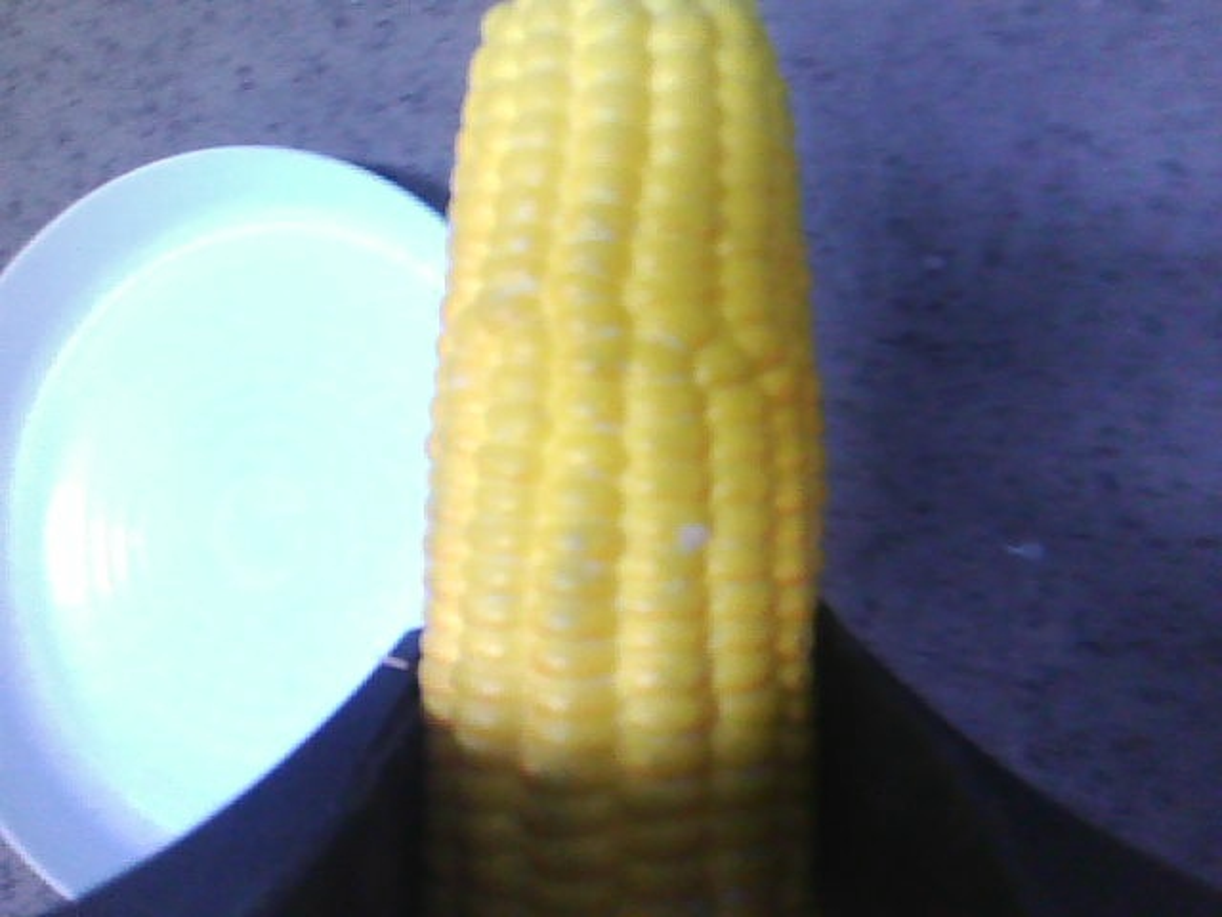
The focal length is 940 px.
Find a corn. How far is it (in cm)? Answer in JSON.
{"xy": [625, 447], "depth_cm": 8.7}
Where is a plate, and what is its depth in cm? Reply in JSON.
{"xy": [218, 325], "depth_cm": 24.3}
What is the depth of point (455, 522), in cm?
9.3
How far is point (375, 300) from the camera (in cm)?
22.8
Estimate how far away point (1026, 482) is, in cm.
18.6
